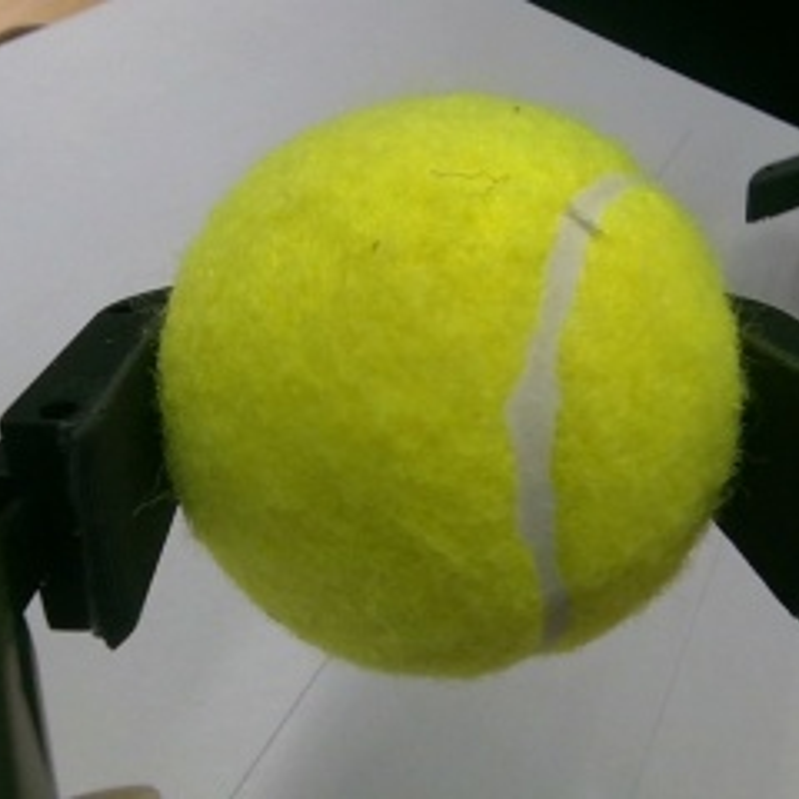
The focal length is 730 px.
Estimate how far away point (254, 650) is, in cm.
20.6
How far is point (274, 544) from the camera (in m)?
0.063
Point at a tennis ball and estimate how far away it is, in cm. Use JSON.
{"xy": [451, 391], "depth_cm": 5.4}
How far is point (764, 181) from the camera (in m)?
0.306
